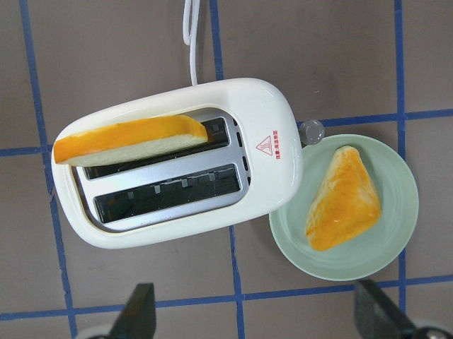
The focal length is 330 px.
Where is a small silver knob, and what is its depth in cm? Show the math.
Pixel: (311, 131)
Edge pixels: (309, 120), (315, 144)
Apparent size = sqrt((315 - 309)^2 + (144 - 120)^2) = 25 px
Actual size ≈ 2.4 cm
Depth = focal length * actual size / apparent size = 330 * 2.4 / 25 = 31.7 cm
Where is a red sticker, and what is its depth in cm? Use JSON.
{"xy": [265, 147], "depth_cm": 28.5}
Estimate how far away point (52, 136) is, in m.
0.444
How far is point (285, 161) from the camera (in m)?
0.286
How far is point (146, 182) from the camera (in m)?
0.291
